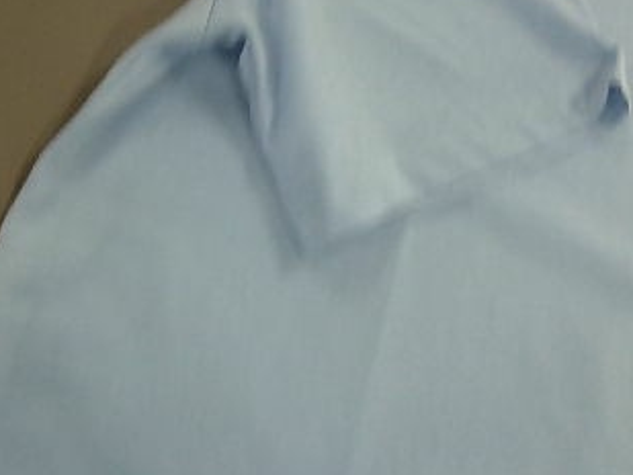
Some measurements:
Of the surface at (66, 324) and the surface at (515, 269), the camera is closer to the surface at (66, 324).
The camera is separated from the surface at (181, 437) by 30.8 cm.
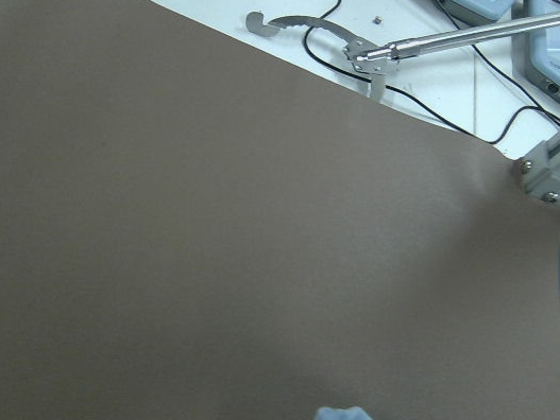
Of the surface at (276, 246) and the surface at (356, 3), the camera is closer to the surface at (276, 246).
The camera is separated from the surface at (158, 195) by 24.2 cm.
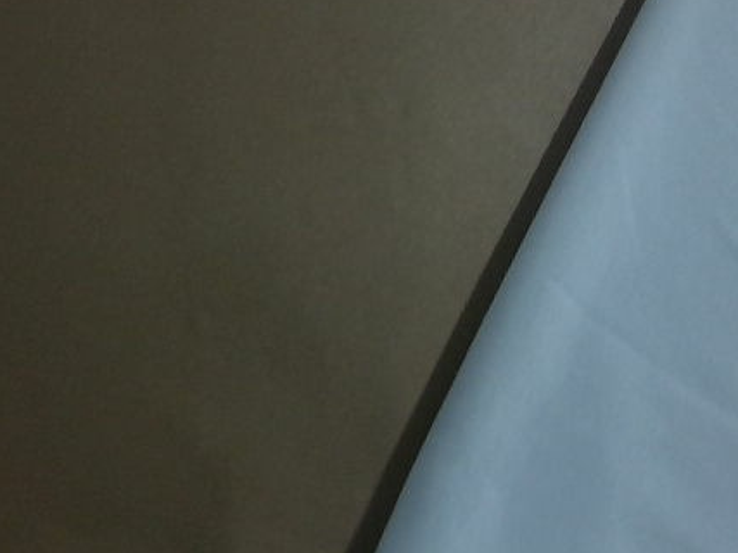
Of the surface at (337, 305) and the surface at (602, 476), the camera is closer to the surface at (337, 305).
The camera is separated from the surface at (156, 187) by 19.1 cm.
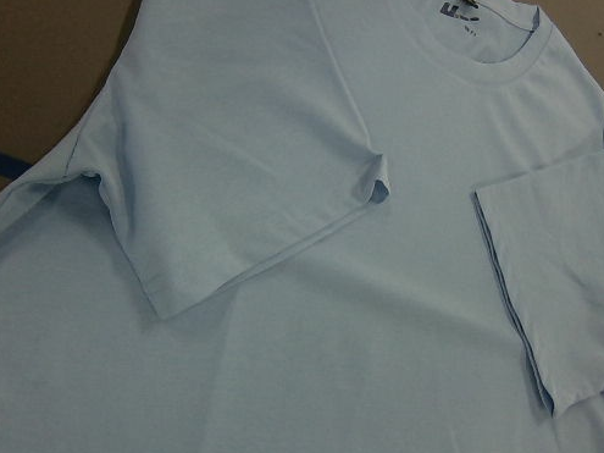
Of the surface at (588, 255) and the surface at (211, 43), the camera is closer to the surface at (211, 43).
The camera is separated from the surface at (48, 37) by 28.4 cm.
